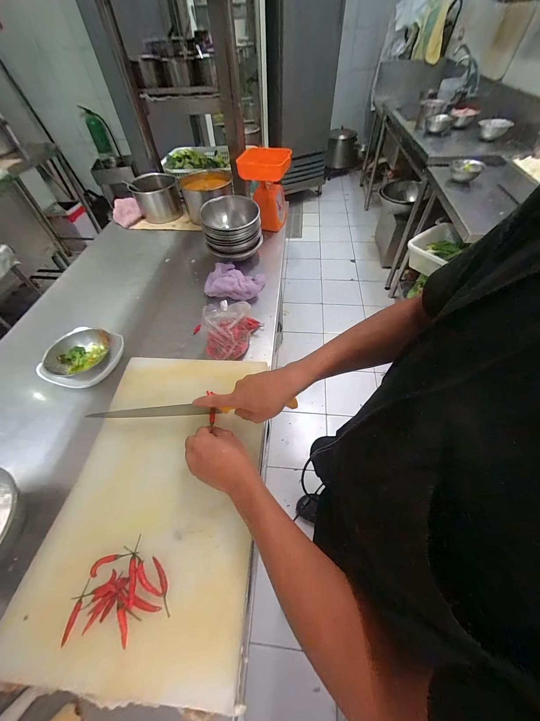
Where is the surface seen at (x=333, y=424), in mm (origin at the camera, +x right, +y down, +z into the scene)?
(346, 351, 1401)

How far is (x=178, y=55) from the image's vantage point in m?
0.840

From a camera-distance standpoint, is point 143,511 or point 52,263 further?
point 52,263

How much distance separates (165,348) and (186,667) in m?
0.527

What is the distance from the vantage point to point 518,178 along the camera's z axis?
1.152 metres

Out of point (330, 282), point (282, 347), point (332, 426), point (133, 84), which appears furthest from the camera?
point (330, 282)

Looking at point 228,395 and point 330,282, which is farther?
point 330,282

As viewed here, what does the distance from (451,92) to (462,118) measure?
432 millimetres

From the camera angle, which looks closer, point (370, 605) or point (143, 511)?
point (370, 605)

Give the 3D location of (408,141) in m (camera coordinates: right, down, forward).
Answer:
(0.880, -1.390, 1.632)

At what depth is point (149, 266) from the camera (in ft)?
2.892

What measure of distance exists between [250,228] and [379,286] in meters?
1.712

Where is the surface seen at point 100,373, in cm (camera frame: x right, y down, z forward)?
(-37.6, 2.8, 56.9)

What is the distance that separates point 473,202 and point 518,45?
124.6cm

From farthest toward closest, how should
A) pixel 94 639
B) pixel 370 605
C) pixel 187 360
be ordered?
pixel 187 360 → pixel 94 639 → pixel 370 605

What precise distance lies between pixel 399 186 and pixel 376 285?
0.707 metres

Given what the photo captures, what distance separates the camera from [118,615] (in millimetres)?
314

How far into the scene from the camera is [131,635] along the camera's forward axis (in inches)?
11.92

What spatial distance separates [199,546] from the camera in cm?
36.4

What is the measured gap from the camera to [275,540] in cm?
29.9

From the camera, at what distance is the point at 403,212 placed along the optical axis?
1892mm

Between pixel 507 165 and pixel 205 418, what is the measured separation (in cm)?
169.6

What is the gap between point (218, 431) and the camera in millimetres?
419
